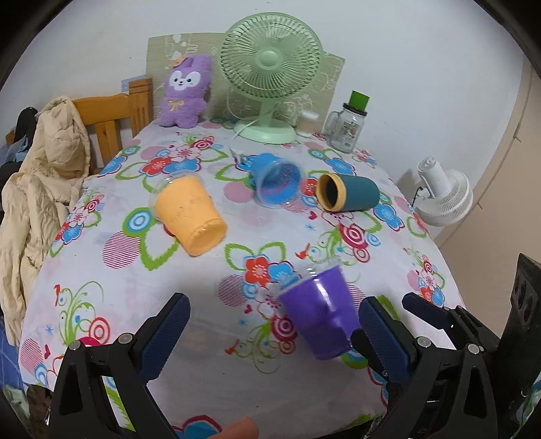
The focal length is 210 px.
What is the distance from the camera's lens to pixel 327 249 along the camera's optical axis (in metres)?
0.280

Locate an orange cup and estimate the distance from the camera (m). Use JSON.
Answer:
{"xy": [189, 216], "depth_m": 0.202}

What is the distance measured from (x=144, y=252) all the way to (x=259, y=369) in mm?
186

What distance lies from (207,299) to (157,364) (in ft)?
0.448

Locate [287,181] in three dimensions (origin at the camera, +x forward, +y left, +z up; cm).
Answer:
(33.7, -2.5, 9.0)

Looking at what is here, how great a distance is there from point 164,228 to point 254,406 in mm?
234

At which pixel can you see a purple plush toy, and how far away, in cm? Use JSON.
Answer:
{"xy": [184, 95], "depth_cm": 41.5}

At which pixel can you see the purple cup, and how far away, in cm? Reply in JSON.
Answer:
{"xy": [319, 317], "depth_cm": 15.5}

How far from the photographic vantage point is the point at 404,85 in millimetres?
474

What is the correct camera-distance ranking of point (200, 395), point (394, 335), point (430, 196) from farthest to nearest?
1. point (430, 196)
2. point (200, 395)
3. point (394, 335)

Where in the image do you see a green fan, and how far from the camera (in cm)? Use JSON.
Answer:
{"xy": [271, 78], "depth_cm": 33.2}

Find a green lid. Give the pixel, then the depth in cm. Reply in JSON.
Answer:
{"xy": [359, 101], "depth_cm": 44.0}

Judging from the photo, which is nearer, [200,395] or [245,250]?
[200,395]

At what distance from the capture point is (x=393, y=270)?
27.7 centimetres

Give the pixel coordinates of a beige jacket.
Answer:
[40,175]

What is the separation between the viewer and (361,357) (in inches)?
7.23

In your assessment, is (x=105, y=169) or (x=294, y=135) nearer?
(x=105, y=169)

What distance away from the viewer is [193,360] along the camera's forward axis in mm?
156

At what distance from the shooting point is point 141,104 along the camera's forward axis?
0.439 metres

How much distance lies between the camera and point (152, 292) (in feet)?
0.623

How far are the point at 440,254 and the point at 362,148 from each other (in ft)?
1.479

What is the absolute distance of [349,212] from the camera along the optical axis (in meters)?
0.352

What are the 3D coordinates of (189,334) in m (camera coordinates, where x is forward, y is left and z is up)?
(0.172, 0.079, -0.095)
